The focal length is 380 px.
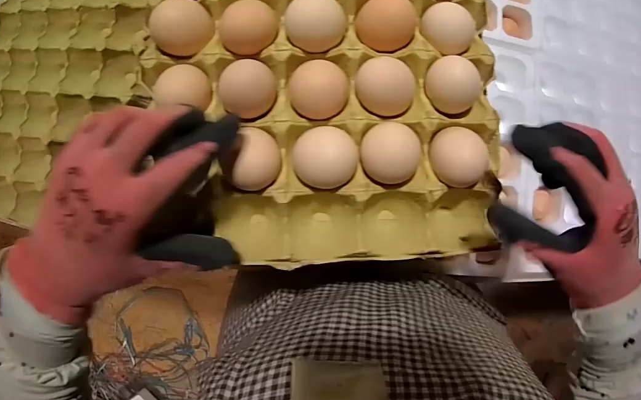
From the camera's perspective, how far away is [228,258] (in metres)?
0.255

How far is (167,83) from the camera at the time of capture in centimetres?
23.5

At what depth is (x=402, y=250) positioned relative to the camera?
262 mm

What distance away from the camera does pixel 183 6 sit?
232mm

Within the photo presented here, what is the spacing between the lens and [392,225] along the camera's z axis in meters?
0.291

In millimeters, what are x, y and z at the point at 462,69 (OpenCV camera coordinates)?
(98, -90, 240)

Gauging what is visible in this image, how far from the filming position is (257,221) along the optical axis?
0.295 m

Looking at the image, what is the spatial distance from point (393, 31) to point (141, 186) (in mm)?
192

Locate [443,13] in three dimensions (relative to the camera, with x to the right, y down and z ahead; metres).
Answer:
(0.085, -0.130, 0.233)

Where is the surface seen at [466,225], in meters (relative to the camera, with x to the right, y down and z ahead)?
(0.115, 0.022, 0.286)

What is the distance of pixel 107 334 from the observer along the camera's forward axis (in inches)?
53.21

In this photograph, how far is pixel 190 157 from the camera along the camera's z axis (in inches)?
7.67

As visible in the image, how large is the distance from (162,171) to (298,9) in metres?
0.142

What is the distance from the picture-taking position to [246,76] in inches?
9.61
